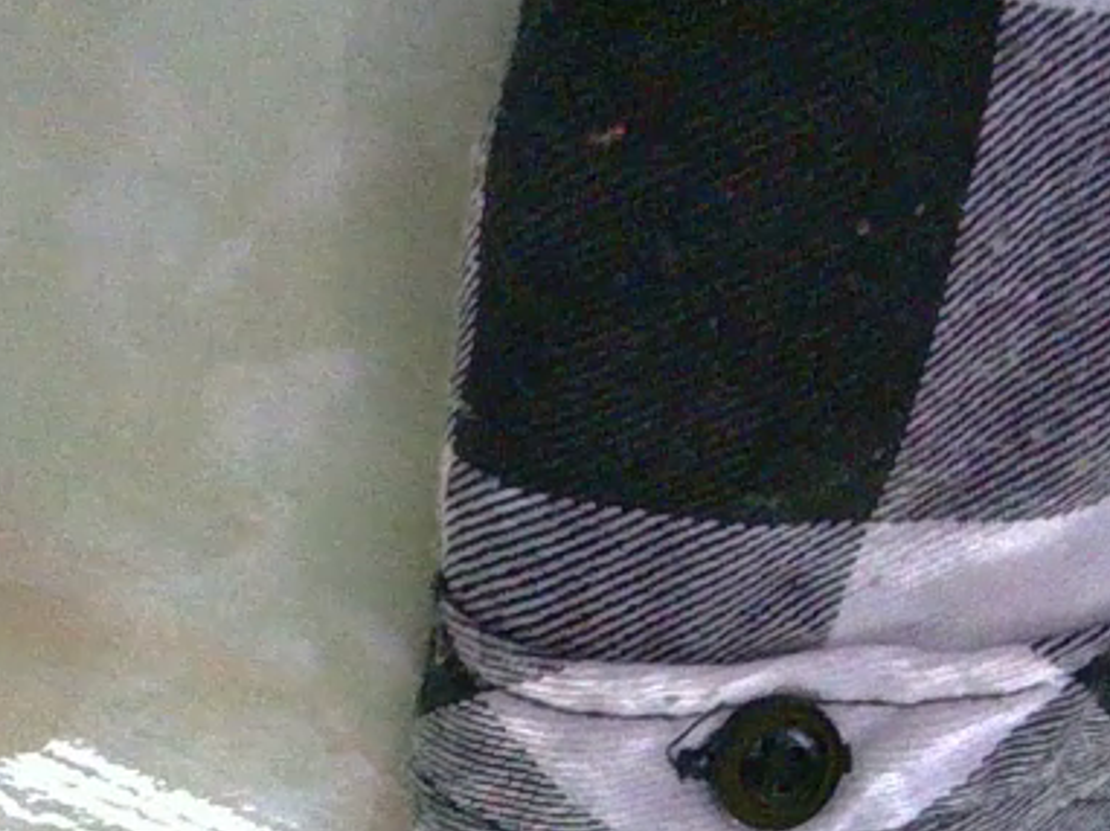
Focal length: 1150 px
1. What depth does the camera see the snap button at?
10.0 centimeters
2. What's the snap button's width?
1.2 centimeters
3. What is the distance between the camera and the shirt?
8.9 centimeters
